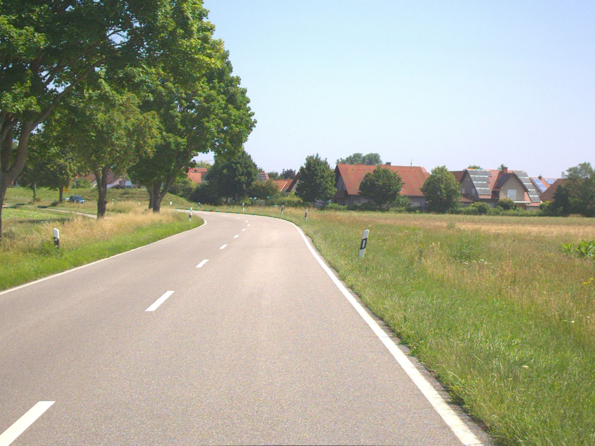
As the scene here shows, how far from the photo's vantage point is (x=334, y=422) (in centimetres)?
898

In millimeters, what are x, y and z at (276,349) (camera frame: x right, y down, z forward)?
(-219, 1303, 13187)

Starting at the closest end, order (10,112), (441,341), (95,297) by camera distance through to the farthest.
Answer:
(441,341) < (95,297) < (10,112)

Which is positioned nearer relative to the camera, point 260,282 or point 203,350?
point 203,350

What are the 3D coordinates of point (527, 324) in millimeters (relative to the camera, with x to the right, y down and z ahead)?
(2658, 1160, 14708)

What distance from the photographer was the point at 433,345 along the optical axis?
13.0 meters

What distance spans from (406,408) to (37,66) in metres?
26.8

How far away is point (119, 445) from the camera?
8031mm

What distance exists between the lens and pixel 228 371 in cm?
1149

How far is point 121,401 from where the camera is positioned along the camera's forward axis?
31.8 ft

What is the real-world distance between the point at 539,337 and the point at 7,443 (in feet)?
22.5

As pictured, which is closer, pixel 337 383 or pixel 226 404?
pixel 226 404

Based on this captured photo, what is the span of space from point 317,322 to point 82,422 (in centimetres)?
752

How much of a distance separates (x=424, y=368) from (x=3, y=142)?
85.1 feet

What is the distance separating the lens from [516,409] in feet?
26.8

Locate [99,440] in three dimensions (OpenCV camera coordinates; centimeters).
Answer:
(-127, 138, 815)

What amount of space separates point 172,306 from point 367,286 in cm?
448

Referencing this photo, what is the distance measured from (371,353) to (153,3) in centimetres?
2292

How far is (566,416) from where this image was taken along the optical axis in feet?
25.5

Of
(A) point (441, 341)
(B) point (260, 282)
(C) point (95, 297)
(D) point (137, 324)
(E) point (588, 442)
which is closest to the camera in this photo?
(E) point (588, 442)

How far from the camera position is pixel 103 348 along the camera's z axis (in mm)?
13242

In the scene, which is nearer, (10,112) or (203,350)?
(203,350)

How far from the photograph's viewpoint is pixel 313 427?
8.69 meters
